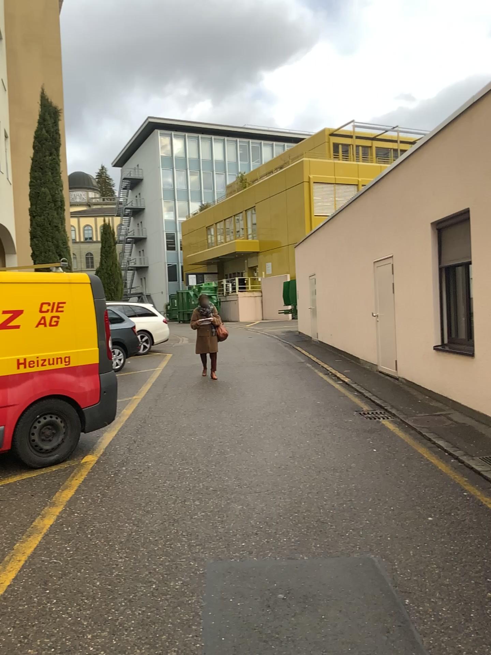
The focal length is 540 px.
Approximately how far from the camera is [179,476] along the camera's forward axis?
469cm

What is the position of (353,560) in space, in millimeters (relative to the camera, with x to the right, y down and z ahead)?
(628, 1389, 3143)

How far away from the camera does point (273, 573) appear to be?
305 centimetres

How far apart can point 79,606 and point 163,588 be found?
1.45 ft

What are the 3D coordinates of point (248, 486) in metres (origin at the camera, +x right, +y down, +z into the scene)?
(0.03, 1.36, 4.45)

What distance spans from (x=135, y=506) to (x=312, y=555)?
1.45 meters

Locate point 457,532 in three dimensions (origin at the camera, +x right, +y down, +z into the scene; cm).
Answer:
(140, 139, 355)

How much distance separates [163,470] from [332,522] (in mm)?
1697

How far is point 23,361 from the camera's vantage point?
4996 mm

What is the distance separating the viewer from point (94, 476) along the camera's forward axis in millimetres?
4809

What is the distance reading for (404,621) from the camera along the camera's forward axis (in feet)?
8.77

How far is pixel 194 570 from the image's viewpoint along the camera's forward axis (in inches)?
124

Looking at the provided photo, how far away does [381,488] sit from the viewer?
4.35m

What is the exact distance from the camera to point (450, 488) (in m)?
4.28

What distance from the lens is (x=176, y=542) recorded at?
349cm
